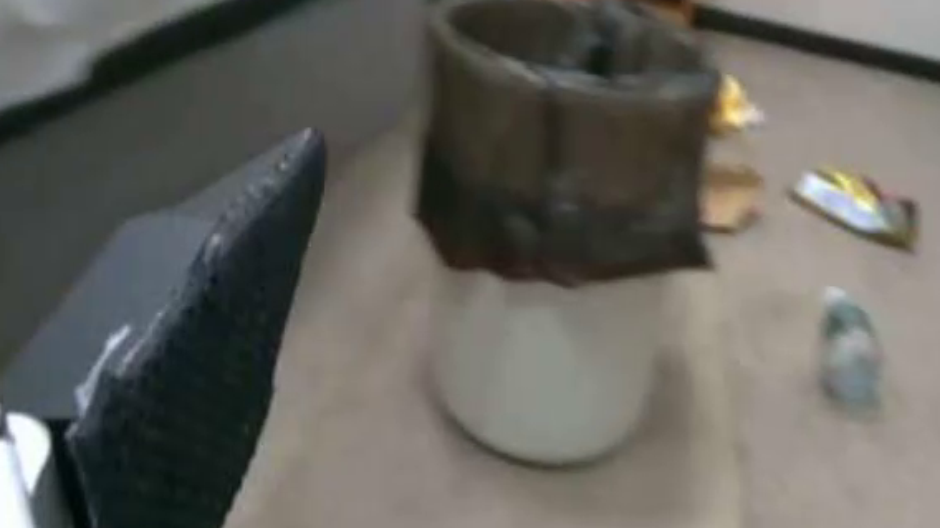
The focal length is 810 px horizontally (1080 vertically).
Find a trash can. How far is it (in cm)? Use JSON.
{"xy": [571, 105], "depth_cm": 55.1}
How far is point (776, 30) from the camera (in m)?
1.996
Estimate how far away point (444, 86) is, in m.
0.606
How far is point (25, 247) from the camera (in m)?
0.622
